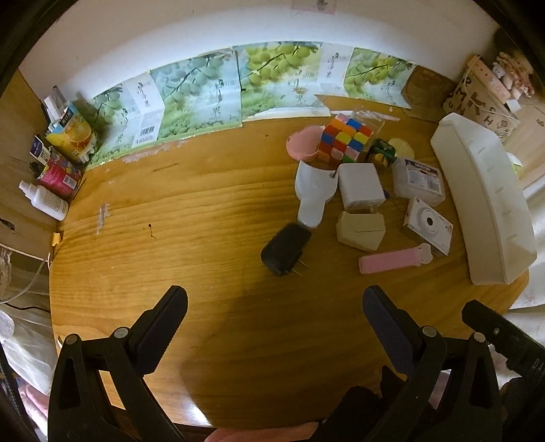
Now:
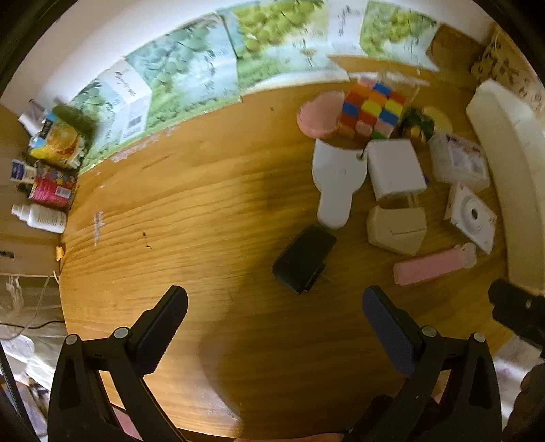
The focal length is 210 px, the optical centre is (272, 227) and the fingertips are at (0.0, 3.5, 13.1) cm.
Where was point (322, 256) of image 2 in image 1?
[300, 246]
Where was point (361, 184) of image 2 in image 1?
[332, 195]
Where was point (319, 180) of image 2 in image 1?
[300, 191]
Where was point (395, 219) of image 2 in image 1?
[358, 221]
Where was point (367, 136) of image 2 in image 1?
[339, 160]
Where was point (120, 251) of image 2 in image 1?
[122, 240]
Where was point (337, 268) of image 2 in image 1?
[311, 259]
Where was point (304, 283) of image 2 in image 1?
[285, 264]
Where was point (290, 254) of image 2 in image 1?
[275, 243]
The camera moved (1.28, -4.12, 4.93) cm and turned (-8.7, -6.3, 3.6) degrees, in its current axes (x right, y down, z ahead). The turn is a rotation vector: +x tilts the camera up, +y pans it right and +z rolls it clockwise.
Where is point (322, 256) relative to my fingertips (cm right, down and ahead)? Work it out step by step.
Same point in image 1: (300, 246)
Lens distortion: small
Corrected for the turn = (300, 246) rotated by (8.7, 6.3, -3.6) degrees = (324, 212)
Parallax in y = 212 - 256 = -44 px
Pixels from centre = 212 - 227 = -15 px
Depth = (focal length * move down - pixels from centre * move ahead) / parallax = (210 * (-4.12) - (-15) * 4.93) / (-44) = (-865.2 - (-73.95)) / (-44) = -791.25 / (-44) = 18.0 cm
Right of the camera: about 4.4 cm
Down from the camera: about 2.6 cm
Offset = (right, down, depth) - fingertips = (4.4, 2.6, 18.0) - (0.0, 3.5, 13.1) = (4.4, -0.9, 4.9) cm
Between the fingers? no
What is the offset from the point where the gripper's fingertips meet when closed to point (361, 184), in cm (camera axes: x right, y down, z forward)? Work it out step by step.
Same point in image 1: (332, 195)
Lens distortion: small
Corrected for the turn = (332, 195) rotated by (8.7, 6.3, -3.6) degrees = (357, 155)
Parallax in y = 155 - 184 = -29 px
Pixels from centre = 155 - 227 = -72 px
Depth = (focal length * move down - pixels from centre * move ahead) / parallax = (210 * (-4.12) - (-72) * 4.93) / (-29) = (-865.2 - (-354.96)) / (-29) = -510.24 / (-29) = 17.6 cm
Right of the camera: about 8.1 cm
Down from the camera: about -4.0 cm
Offset = (right, down, depth) - fingertips = (8.1, -4.0, 17.6) - (0.0, 3.5, 13.1) = (8.1, -7.5, 4.5) cm
Between the fingers? no
